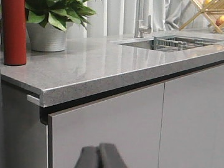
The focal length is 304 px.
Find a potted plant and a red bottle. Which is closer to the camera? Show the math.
Potted plant: at (48, 1), depth ~ 109.2 cm
Red bottle: at (14, 24), depth ~ 92.9 cm
Depths: 92.9 < 109.2
Closer: red bottle
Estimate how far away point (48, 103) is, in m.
0.729
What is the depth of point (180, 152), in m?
1.236
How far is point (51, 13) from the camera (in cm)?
112.4
